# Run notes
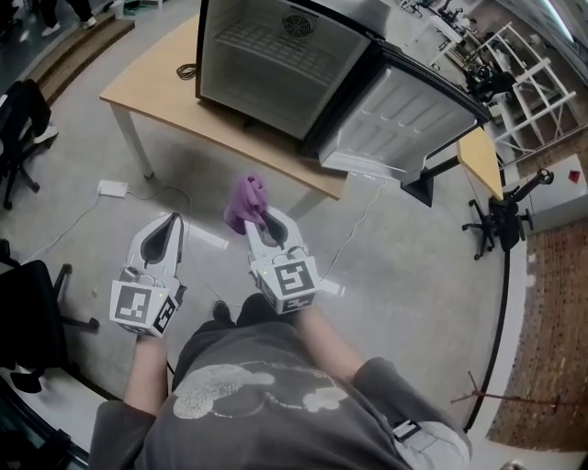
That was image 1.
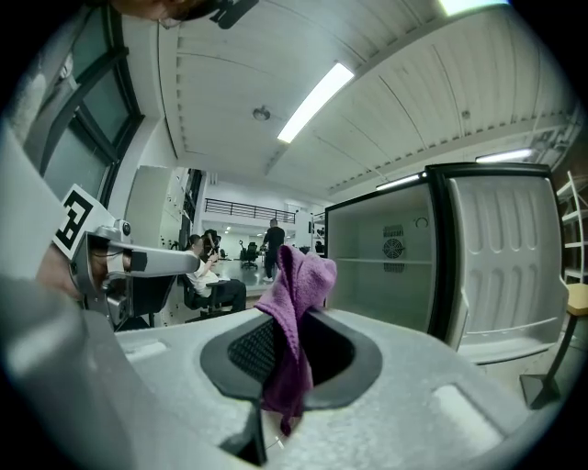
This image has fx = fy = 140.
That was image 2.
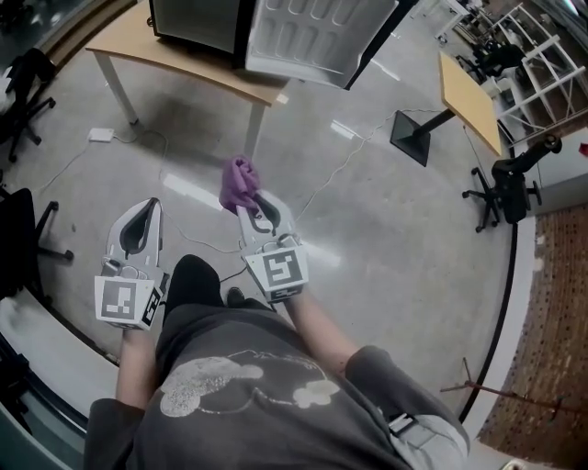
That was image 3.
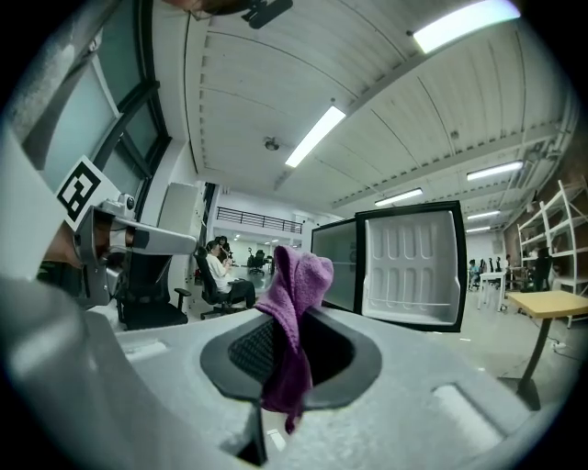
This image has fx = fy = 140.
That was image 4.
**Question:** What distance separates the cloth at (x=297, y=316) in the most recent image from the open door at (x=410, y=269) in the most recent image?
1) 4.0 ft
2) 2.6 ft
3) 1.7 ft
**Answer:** 3)

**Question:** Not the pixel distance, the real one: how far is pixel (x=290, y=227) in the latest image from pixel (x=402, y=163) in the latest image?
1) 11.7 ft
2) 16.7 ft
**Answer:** 1)

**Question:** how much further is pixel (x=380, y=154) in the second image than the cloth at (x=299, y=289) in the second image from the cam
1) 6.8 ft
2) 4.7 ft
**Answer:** 1)

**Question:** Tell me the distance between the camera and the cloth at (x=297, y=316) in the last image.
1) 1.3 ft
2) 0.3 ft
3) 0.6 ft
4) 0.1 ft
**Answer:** 2)

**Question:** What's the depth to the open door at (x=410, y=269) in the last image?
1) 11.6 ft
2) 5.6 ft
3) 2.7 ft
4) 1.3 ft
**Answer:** 4)

